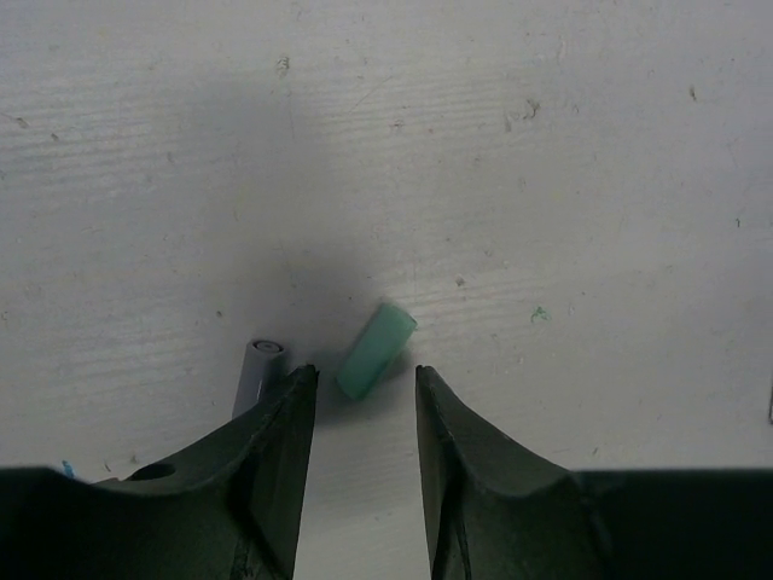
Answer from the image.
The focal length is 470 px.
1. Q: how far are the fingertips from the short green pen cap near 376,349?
About 7 mm.
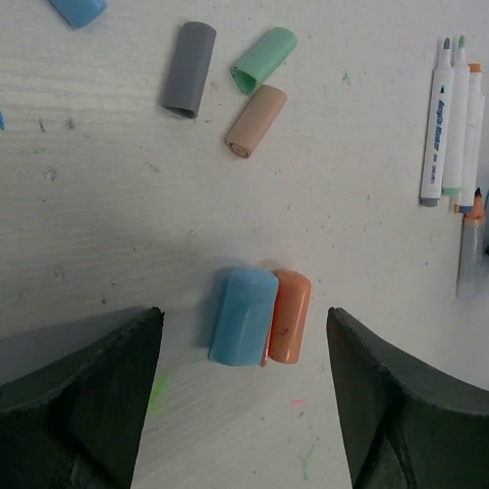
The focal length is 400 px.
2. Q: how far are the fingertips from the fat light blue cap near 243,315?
About 14 mm.
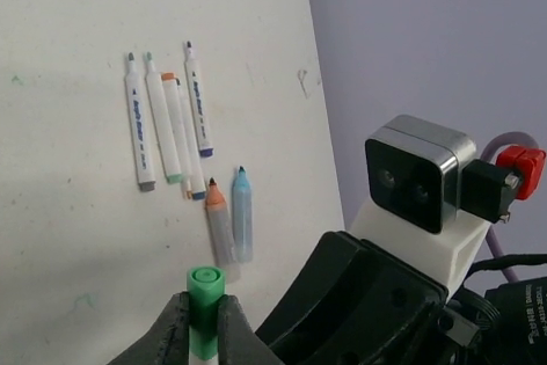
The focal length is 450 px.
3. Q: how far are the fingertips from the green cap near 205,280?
About 12 mm.
